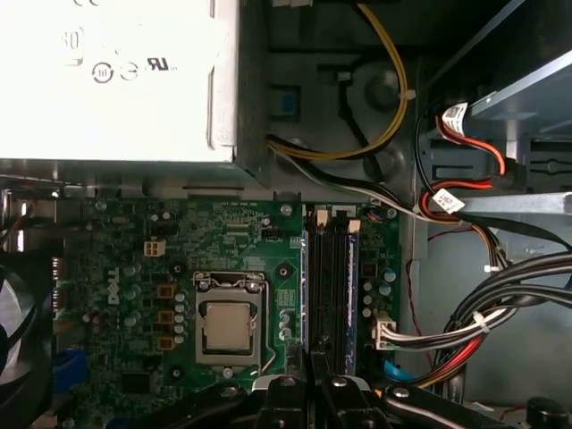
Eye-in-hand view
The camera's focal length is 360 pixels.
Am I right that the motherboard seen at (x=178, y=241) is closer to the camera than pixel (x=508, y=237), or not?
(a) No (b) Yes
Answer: a
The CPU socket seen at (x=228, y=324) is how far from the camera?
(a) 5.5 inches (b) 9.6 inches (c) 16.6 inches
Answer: b
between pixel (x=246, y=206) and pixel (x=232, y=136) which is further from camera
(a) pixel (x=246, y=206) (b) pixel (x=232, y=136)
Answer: a
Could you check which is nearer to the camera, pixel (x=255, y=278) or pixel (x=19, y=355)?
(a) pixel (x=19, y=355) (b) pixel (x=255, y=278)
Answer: a
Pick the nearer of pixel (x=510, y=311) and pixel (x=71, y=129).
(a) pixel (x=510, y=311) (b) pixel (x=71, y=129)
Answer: b
